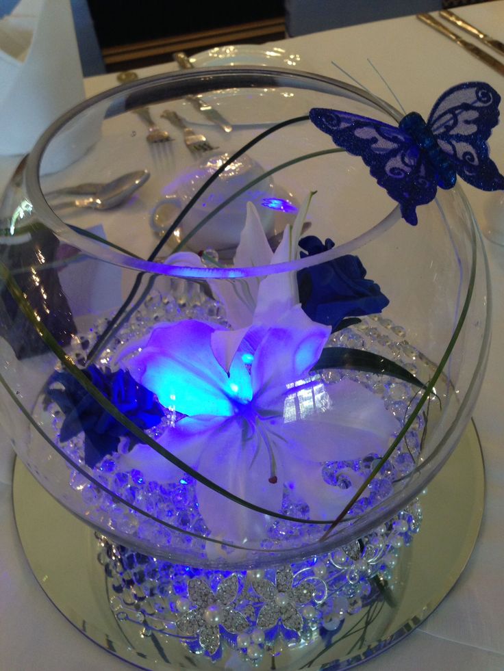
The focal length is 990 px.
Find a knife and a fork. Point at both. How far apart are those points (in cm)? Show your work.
Knife: pixel (200, 100), depth ≈ 99.9 cm
Fork: pixel (188, 133), depth ≈ 106.4 cm
Difference in the image plane ≈ 2.6 cm
Depth difference = 106.4 - 99.9 = 6.5 cm
Distance = √(difference in the image plane² + depth difference²) = √(2.6² + 6.5²) = 7.0 cm
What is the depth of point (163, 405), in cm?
76.5
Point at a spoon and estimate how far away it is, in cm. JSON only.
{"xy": [103, 192], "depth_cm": 108.7}
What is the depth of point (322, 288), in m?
0.770
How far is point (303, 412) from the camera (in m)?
0.755
